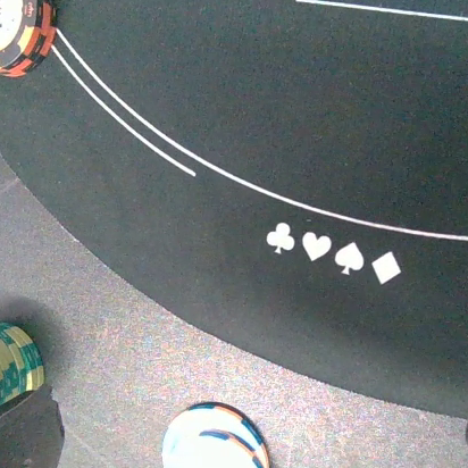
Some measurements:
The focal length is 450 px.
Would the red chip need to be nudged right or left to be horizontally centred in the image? Right
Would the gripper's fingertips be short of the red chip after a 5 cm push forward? Yes
